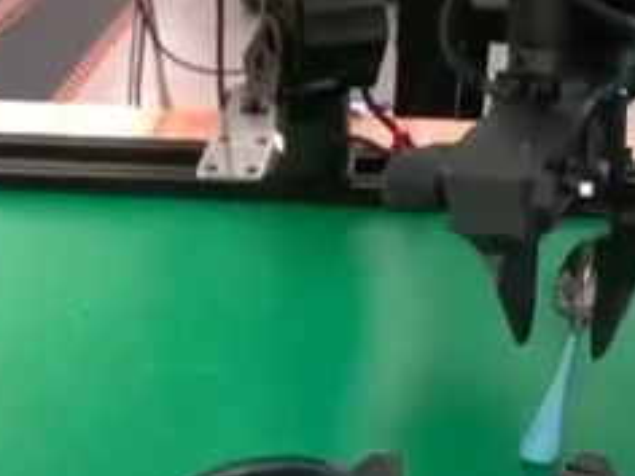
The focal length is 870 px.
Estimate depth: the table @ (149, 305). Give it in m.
Looks like 0.578 meters.
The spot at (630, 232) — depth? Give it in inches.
Looks like 15.8 inches.
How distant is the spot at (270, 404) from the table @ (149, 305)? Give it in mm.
Approximately 130 millimeters.
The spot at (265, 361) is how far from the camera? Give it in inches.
I'd say 20.6 inches.
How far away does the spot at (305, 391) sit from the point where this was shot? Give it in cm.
Its depth is about 50.0 centimeters.
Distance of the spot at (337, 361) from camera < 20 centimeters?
no
